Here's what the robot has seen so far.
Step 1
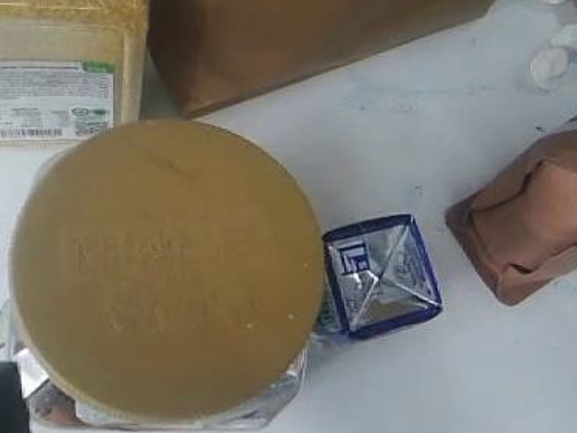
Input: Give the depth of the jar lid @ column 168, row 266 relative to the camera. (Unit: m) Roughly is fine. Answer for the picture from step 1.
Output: 0.22
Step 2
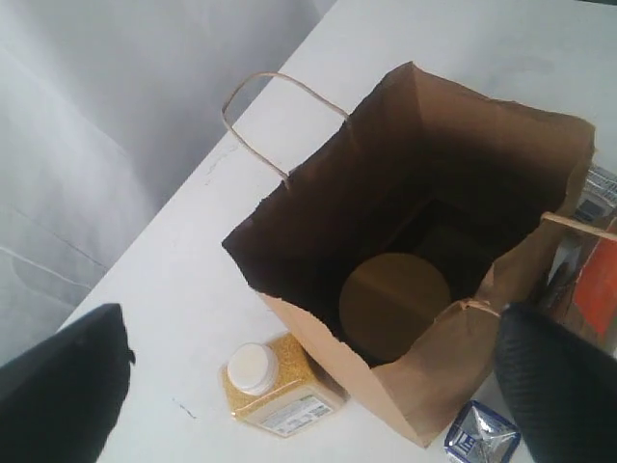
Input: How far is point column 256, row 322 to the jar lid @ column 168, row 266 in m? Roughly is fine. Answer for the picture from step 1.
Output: 0.03
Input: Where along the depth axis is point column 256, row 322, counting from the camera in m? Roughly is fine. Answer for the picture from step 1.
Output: 0.23
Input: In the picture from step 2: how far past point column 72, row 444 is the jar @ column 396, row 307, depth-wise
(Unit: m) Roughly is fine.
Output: 0.30
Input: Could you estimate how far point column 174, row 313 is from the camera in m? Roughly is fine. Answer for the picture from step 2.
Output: 0.65
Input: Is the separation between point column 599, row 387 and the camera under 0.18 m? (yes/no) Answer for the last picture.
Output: Yes
